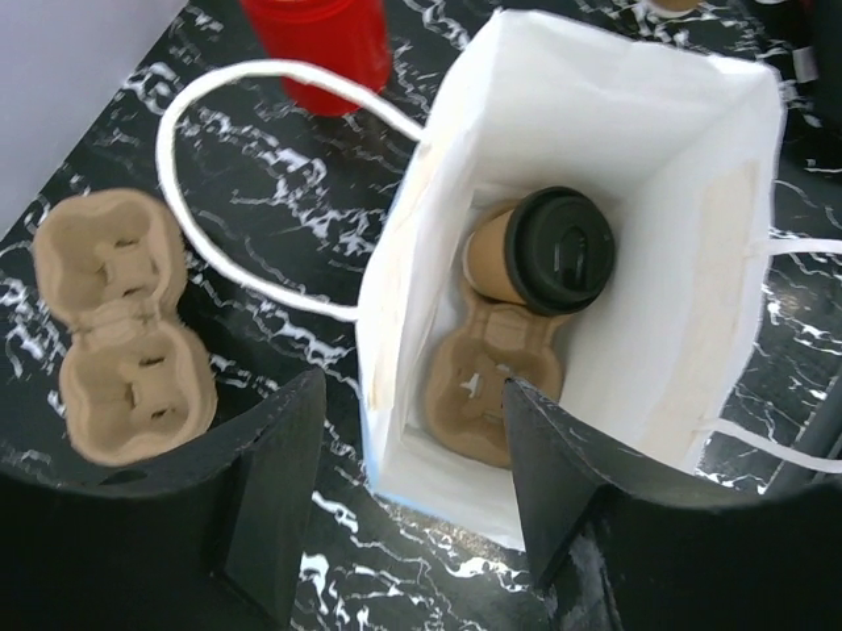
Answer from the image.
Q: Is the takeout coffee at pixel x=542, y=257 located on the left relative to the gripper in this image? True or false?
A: False.
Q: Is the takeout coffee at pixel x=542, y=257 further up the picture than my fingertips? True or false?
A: True.
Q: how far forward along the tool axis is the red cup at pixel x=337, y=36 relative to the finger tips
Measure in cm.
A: That'd be 31.8 cm.
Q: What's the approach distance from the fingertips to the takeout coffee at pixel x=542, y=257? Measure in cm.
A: Around 17.0 cm to go.
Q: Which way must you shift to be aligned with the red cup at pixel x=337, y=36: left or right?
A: Confirmed: left.
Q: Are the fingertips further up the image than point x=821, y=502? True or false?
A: True.
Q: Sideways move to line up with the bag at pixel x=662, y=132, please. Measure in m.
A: Roughly 0.127 m right for the bag at pixel x=662, y=132.
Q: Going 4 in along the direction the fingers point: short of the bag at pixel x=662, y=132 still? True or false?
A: True.
